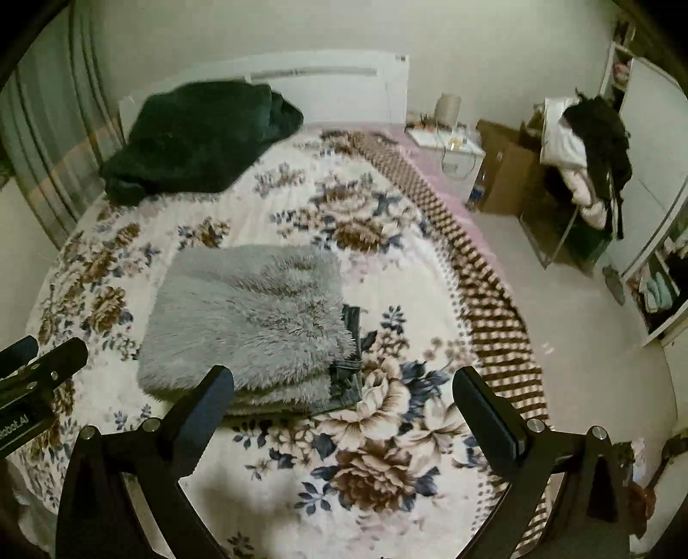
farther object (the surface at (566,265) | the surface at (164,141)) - The surface at (566,265).
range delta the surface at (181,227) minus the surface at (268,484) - 38.2 cm.
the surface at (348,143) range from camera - 116.2 cm.
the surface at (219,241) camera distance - 75.7 cm.
